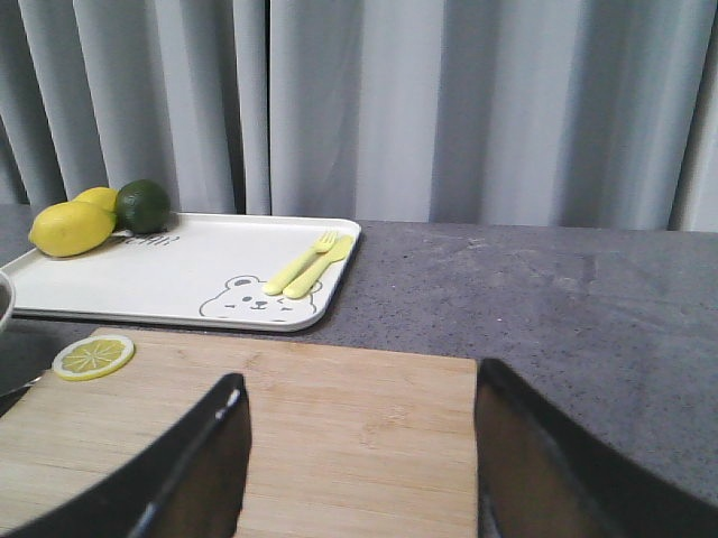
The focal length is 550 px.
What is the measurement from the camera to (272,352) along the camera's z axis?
1.455ft

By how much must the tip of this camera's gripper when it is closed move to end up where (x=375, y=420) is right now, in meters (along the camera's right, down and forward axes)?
(0.010, 0.078, 0.252)

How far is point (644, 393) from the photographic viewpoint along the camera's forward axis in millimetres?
413

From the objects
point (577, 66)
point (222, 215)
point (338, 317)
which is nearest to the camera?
point (338, 317)

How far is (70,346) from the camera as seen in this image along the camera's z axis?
44.5 cm

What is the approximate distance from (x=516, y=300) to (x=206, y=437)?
1.628 ft

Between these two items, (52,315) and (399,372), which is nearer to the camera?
(399,372)

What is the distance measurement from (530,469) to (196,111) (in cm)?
73.5

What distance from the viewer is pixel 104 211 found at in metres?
0.672

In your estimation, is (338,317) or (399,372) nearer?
(399,372)

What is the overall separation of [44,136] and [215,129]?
29.5 cm

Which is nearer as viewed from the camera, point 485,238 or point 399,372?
point 399,372

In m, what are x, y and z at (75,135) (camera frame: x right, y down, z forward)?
(-0.416, -0.180, 0.828)

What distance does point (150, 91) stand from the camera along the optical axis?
0.783 metres

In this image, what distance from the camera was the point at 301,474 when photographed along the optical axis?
12.90 inches

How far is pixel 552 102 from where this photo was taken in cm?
67.0

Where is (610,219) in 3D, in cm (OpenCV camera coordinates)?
(33.5, -4.9, 73.0)

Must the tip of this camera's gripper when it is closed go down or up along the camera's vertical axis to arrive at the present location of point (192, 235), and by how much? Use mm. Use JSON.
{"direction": "up", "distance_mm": 58}

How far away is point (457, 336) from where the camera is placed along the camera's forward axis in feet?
1.609

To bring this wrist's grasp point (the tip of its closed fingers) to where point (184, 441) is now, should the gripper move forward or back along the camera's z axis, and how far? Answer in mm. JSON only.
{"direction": "back", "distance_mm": 31}

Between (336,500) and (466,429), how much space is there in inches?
3.89

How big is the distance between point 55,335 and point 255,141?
36.2cm

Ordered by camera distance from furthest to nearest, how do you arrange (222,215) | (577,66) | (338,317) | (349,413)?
(222,215) → (577,66) → (338,317) → (349,413)

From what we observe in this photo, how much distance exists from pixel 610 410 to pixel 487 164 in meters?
0.410

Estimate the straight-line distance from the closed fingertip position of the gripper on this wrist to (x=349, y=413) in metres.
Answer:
0.270

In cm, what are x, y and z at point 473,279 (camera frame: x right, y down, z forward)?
(12.7, 2.5, 59.0)

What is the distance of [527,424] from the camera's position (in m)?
0.086
